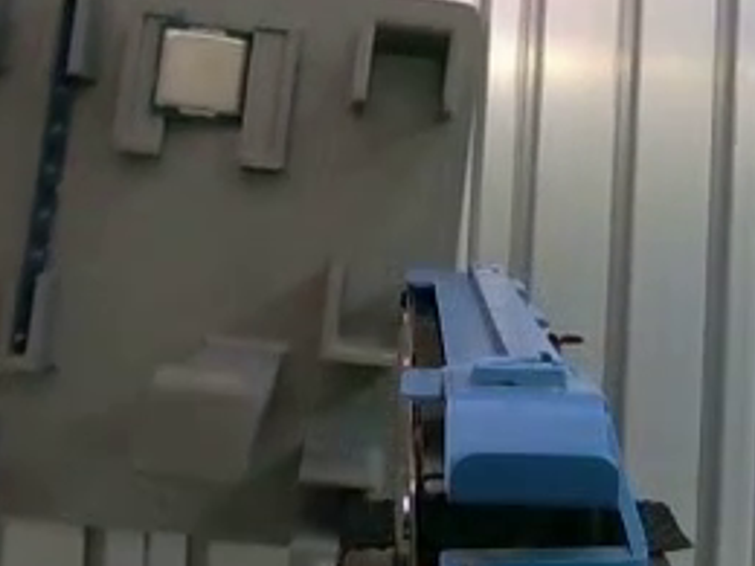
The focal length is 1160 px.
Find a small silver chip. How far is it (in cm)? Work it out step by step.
Pixel: (196, 71)
Endpoints: (195, 118), (206, 29)
Apparent size = √((206 - 195)² + (118 - 29)²) = 90 px
True size ≈ 3.5 cm
Distance = focal length · true size / apparent size = 1160 · 3.5 / 90 = 45.1 cm
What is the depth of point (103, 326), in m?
0.44
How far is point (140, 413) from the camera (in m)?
0.44
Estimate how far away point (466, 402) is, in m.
0.14
